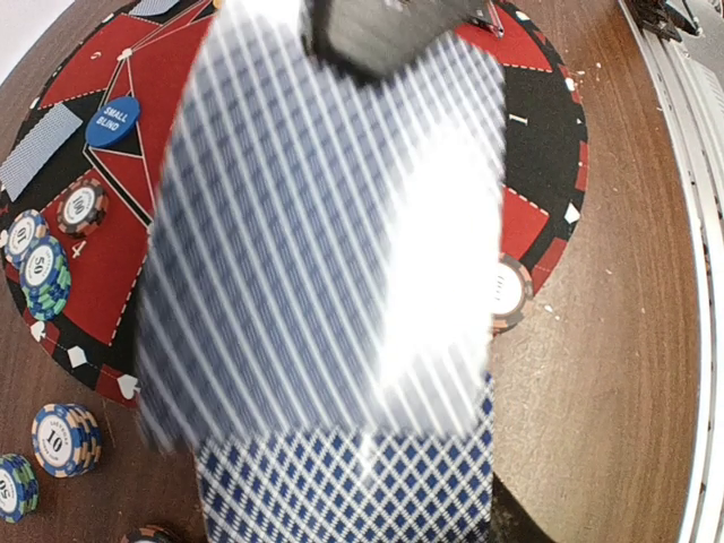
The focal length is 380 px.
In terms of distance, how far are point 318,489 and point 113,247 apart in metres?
0.207

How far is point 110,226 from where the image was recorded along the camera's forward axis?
0.196 m

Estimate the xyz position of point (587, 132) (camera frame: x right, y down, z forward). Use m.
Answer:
(0.157, -0.109, 0.233)

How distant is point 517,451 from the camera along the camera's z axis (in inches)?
6.59

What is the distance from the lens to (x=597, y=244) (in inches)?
8.04

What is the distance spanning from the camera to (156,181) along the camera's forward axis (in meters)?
0.205

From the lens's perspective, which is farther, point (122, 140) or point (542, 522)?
point (122, 140)

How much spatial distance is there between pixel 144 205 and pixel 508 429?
240 millimetres

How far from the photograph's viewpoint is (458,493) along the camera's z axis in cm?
6.2

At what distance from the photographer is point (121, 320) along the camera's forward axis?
17.8 cm

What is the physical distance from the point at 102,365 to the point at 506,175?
10.13 inches

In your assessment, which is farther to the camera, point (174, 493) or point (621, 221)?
point (621, 221)

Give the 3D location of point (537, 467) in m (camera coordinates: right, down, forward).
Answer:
(0.084, 0.093, 0.164)

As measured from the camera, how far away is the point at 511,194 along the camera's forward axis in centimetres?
21.0

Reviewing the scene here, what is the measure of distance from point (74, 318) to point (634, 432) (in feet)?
1.084

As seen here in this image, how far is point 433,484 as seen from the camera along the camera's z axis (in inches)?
2.40

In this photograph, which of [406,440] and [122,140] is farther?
[122,140]

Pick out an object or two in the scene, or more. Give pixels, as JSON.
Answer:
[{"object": "top card", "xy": [317, 249]}]
